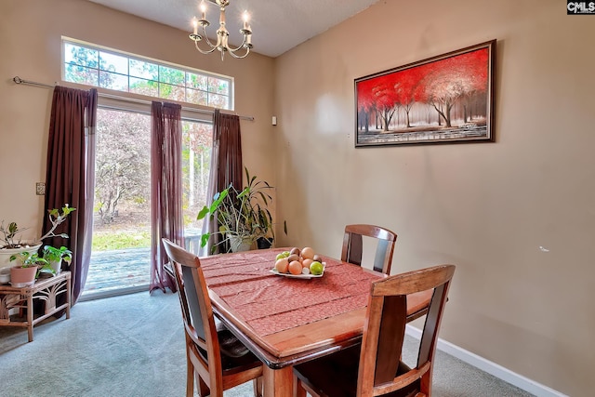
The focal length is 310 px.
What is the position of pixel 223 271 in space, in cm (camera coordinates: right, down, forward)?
(-44, 44, 184)

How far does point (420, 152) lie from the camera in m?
2.56

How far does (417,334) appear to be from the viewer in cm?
265

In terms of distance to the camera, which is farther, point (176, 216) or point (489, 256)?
point (176, 216)

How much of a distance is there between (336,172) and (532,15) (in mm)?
1998

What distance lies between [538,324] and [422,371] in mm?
1232

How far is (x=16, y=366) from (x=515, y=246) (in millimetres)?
3454

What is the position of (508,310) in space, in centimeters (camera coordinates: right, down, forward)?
(143, 76, 209)

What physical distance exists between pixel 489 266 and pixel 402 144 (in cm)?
117

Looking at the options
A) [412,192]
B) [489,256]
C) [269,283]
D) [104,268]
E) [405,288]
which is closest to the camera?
[405,288]

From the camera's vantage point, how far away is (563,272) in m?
1.85

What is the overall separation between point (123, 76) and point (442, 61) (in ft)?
10.4

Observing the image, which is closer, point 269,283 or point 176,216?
point 269,283

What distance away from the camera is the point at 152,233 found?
3432 millimetres

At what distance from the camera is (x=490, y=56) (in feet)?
6.89

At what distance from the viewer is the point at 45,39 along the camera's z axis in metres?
2.88

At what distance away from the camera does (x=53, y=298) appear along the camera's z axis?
2.72 metres

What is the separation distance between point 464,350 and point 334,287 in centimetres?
145

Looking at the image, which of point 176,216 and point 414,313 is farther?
point 176,216

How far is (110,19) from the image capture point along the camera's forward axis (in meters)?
3.19

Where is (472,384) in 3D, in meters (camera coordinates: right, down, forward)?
(1.15, 1.22, 2.02)

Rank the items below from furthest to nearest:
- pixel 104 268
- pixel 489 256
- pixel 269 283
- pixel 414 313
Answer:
1. pixel 104 268
2. pixel 489 256
3. pixel 269 283
4. pixel 414 313

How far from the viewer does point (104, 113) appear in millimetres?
3268
